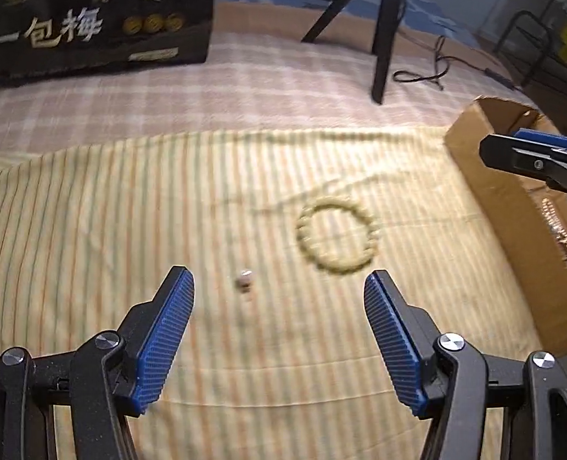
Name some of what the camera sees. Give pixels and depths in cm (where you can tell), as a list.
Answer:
- box [507,226]: 25.5 cm
- single loose bead [245,279]: 20.1 cm
- pale beaded bracelet [339,238]
- striped yellow cloth [55,237]: 17.9 cm
- black snack bag [94,1]: 20.9 cm

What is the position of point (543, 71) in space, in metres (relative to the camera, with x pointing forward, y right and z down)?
(1.663, 1.856, -1.038)

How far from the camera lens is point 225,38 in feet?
1.09

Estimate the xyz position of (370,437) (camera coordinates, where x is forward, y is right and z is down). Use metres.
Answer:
(0.169, 0.051, 0.125)

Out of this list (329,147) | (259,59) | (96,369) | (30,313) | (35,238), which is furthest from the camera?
(259,59)

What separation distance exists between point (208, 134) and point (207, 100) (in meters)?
0.05

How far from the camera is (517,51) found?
1.71 m

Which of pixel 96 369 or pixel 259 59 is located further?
pixel 259 59

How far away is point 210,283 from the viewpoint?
0.20 meters

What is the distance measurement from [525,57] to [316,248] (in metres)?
2.56

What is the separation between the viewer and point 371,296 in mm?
113

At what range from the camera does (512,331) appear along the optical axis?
225mm

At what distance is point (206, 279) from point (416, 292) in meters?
0.14

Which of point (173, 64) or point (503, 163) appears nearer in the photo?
point (503, 163)

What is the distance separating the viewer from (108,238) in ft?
0.63

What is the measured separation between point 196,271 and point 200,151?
0.09m

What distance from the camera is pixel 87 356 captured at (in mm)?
69

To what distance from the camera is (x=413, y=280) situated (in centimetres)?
23.0
